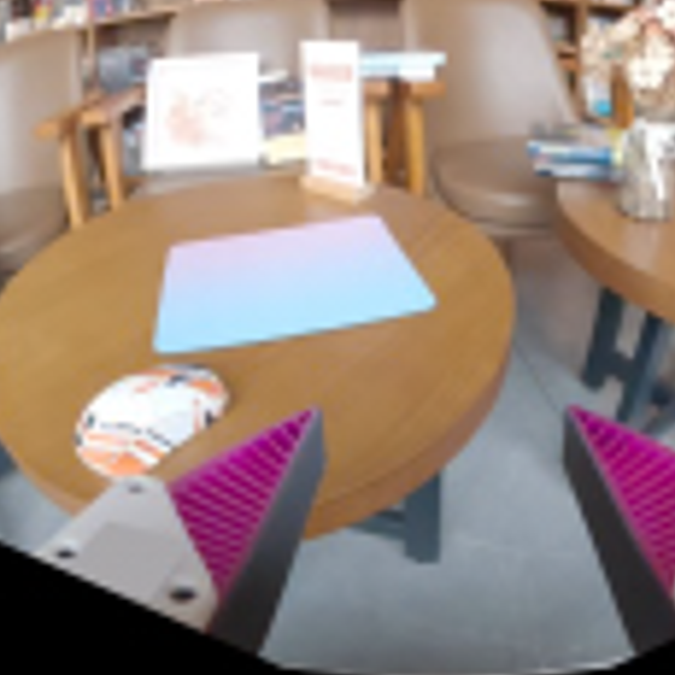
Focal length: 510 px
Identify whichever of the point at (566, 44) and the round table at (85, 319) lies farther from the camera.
The point at (566, 44)
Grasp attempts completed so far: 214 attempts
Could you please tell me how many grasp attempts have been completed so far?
So far, 214 grasp attempts have been completed.
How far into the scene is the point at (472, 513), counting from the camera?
~86.0 centimetres
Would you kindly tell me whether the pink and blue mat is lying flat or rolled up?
It is lying flat.
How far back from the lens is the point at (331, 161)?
~67.8 centimetres
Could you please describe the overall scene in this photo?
The photo shows a seating area with wooden tables, beige chairs and shelves of books in the background. Several items are set out on the tables, and the gripper's two jaws with magenta inner surfaces reach in from the bottom of the view.
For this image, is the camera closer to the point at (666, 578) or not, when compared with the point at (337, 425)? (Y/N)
Y
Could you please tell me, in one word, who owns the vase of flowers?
Unknown
